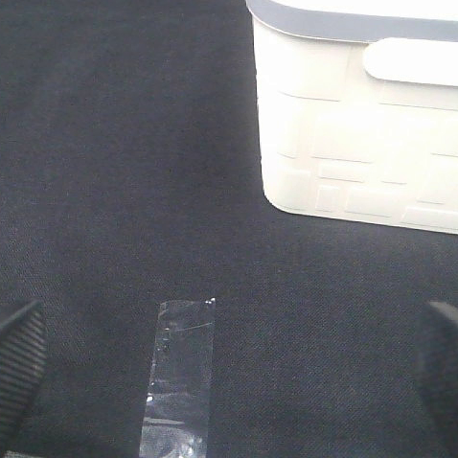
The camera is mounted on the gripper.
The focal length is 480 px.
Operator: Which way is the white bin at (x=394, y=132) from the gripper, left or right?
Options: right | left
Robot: right
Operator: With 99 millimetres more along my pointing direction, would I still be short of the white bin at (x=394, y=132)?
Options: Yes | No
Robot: Yes
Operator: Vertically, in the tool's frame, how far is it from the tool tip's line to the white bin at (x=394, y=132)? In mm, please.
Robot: 7 millimetres up
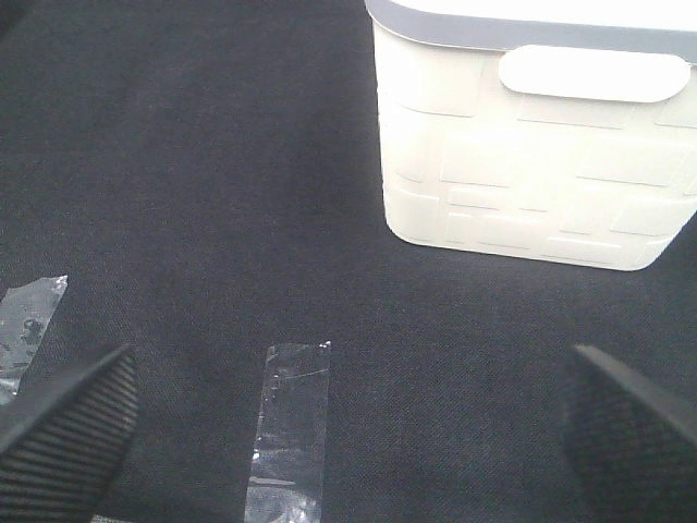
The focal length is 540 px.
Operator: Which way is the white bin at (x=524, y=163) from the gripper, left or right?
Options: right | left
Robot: right
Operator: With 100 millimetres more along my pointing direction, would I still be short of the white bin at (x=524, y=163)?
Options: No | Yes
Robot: Yes
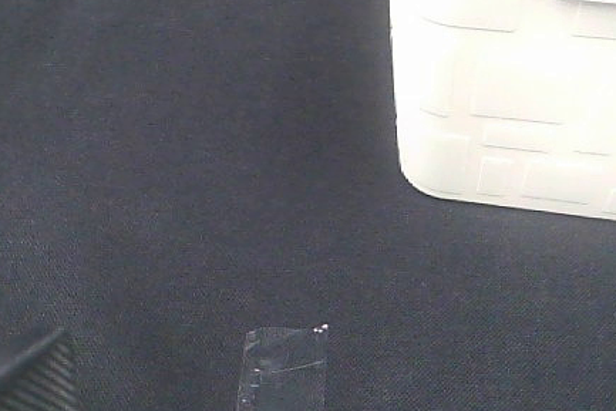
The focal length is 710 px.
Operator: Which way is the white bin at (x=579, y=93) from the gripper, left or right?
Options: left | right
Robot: right
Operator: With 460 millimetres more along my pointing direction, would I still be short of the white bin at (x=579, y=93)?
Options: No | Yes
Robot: No
